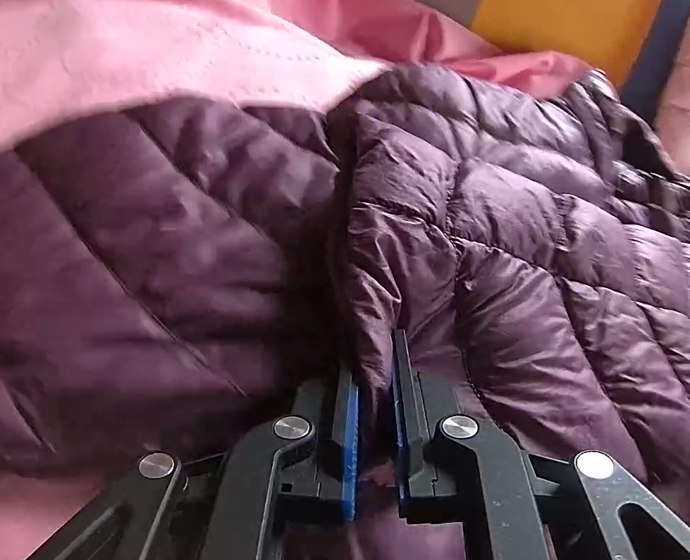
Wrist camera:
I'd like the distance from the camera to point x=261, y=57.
0.265 metres.
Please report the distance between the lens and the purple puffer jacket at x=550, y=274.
0.183 metres.
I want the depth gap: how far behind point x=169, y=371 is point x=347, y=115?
0.087 metres.
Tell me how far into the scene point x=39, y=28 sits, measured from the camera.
0.237 metres.
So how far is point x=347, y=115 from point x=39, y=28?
0.271 metres.
